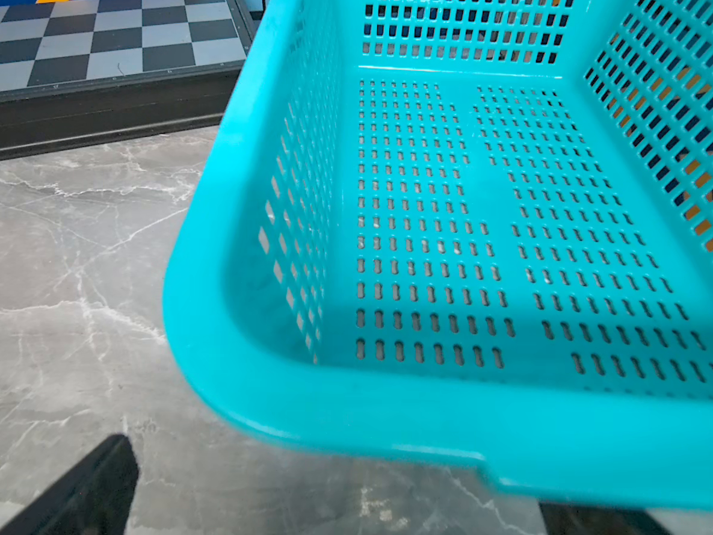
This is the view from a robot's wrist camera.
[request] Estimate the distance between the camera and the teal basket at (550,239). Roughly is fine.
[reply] 0.23 m
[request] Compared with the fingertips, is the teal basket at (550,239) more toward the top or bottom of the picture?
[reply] Top
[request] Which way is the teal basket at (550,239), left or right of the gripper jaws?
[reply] Right
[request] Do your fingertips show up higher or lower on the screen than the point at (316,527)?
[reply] Higher
